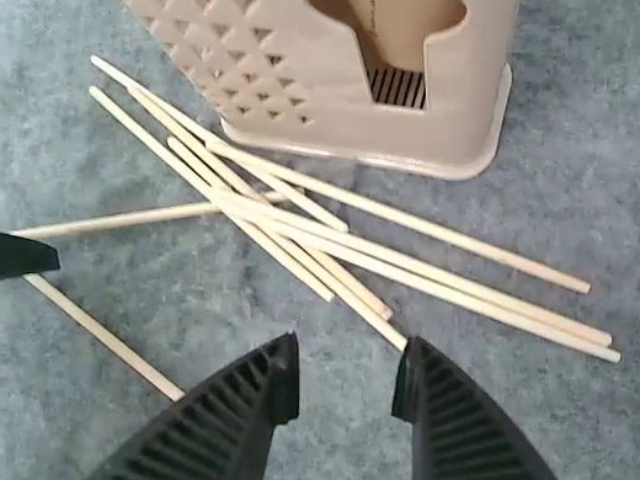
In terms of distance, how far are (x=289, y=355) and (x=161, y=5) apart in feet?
0.466

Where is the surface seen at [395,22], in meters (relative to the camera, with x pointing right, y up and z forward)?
(0.025, 0.072, 0.186)

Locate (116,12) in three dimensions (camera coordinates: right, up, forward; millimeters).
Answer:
(-121, 135, 340)

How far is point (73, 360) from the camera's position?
0.911ft

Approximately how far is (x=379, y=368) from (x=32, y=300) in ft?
0.604

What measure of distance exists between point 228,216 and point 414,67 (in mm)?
119

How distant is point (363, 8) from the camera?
0.603 ft

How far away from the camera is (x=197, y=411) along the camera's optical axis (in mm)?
100

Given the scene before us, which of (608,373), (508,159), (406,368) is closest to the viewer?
(406,368)

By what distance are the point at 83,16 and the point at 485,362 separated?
0.306 m

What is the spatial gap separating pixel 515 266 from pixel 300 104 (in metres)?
0.116

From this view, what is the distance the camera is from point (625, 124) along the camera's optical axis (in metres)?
0.249

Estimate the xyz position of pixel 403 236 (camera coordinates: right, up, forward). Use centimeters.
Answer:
(3.9, 0.1, 25.7)

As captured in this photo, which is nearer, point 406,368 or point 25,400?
point 406,368

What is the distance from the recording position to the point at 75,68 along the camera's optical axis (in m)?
0.337

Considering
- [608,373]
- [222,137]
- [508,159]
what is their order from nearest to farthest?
[608,373], [508,159], [222,137]

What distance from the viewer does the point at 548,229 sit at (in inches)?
9.56

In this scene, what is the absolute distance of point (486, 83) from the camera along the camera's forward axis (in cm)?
20.1

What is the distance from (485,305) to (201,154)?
6.35 inches

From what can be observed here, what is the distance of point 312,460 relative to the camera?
0.237m

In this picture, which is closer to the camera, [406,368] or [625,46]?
[406,368]

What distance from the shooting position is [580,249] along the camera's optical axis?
0.779 ft
